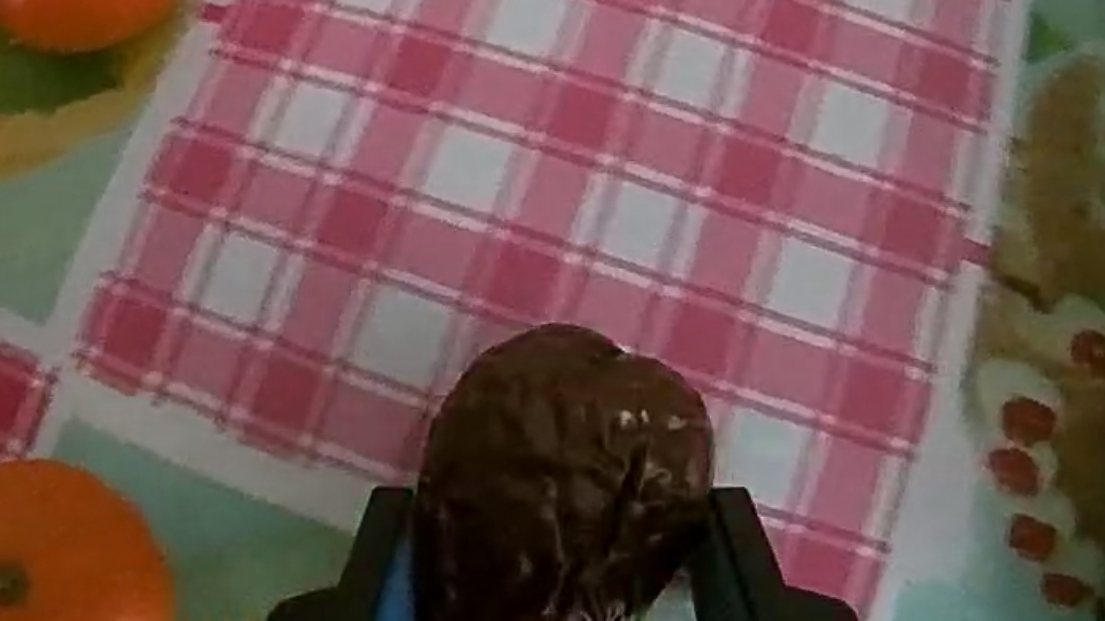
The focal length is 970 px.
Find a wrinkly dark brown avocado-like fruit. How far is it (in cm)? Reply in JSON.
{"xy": [555, 541], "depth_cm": 9.9}
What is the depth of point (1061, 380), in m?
0.133
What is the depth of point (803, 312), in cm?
13.7
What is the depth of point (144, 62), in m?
0.149
